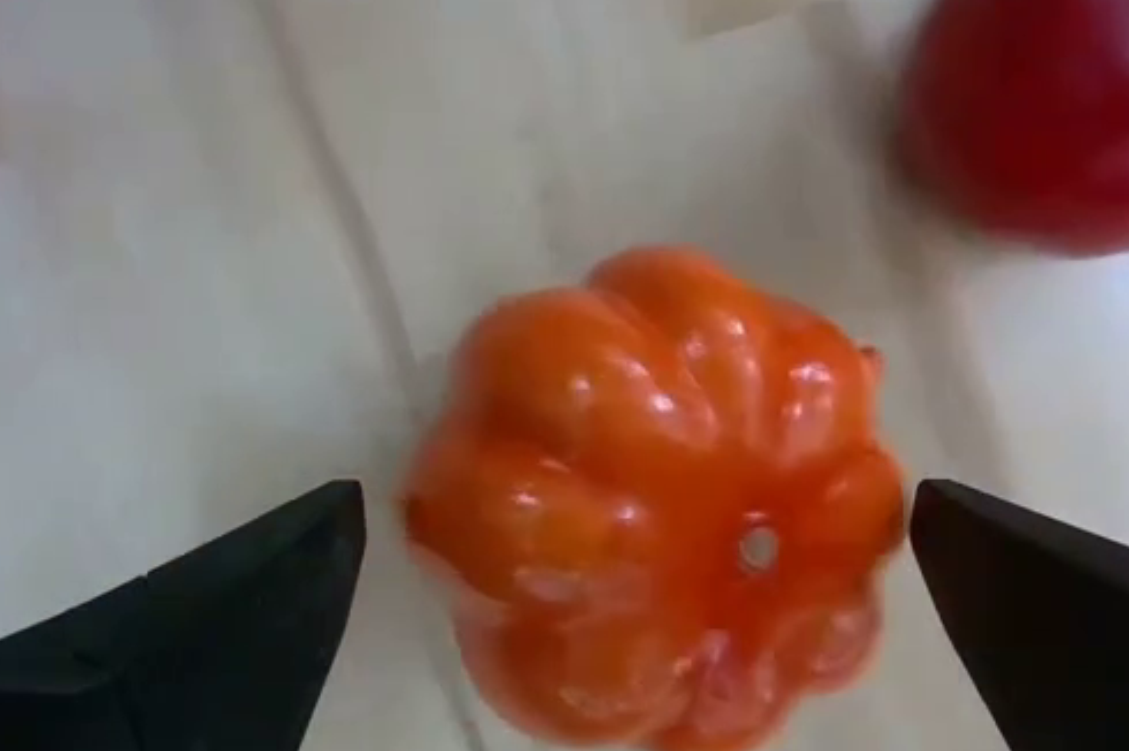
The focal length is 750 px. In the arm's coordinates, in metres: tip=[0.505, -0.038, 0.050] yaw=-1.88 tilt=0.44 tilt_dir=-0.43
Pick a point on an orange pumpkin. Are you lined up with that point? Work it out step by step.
Orange pumpkin: pixel (653, 494)
Going straight down, the gripper lands at: (658, 519)
Gap right in the image ≈ -0.002 m
Gap up in the image ≈ 0.004 m
Image right, in the arm's axes = (cos(yaw), sin(yaw)) = (cos(-1.88), sin(-1.88)) = (-0.304, -0.953)
Image up, in the arm's axes = (-sin(yaw), cos(yaw)) = (0.953, -0.304)
Move = gap right × image right + gap up × image up = -0.002 × (-0.304, -0.953) + 0.004 × (0.953, -0.304) = (0.004, 0.001) m
Goal = tip + move = (0.505, -0.038) + (0.004, 0.001) = (0.509, -0.037) m
Distance to move = √(0.004² + 0.001²) = 0.004 m
Lined up (within 0.02 m)? 0.004 < 0.02, so yes
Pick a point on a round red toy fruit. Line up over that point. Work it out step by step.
Round red toy fruit: pixel (1109, 100)
Going straight down, the gripper lands at: (658, 519)
Gap right in the image ≈ 0.074 m
Gap up in the image ≈ 0.067 m
Image right, in the arm's axes = (cos(yaw), sin(yaw)) = (cos(-1.88), sin(-1.88)) = (-0.304, -0.953)
Image up, in the arm's axes = (-sin(yaw), cos(yaw)) = (0.953, -0.304)
Move = gap right × image right + gap up × image up = 0.074 × (-0.304, -0.953) + 0.067 × (0.953, -0.304) = (0.041, -0.091) m
Goal = tip + move = (0.505, -0.038) + (0.041, -0.091) = (0.546, -0.129) m
Distance to move = √(0.041² + (-0.091)²) = 0.100 m
Lined up already (within 0.02 m)? 0.100 ≥ 0.02, so no
